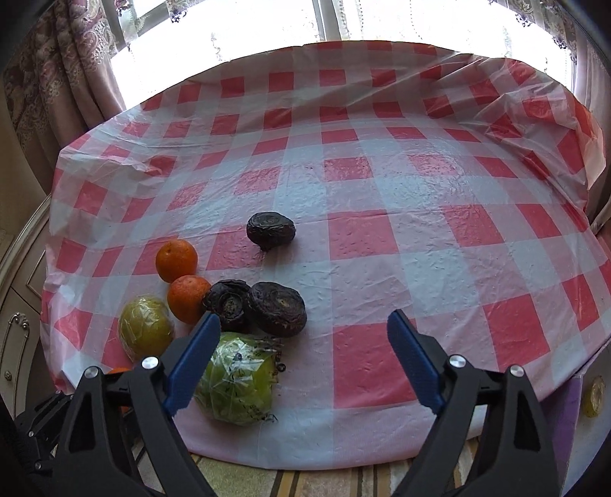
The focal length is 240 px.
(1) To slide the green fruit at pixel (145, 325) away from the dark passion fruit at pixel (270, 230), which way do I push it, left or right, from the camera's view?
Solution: left
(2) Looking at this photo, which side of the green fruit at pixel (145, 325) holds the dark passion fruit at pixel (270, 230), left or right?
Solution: right
